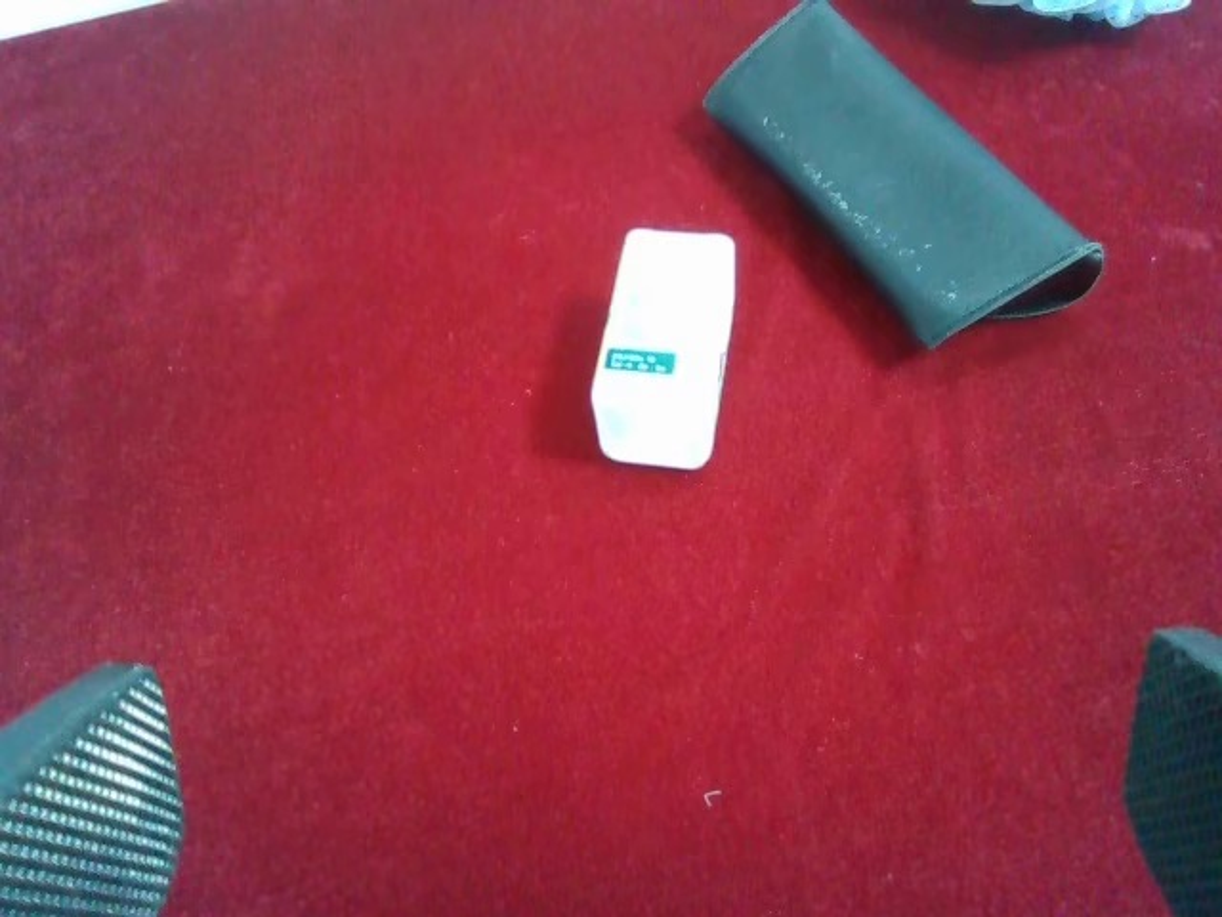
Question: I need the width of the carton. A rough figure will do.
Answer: 4 centimeters

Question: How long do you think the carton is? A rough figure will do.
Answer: 9 centimeters

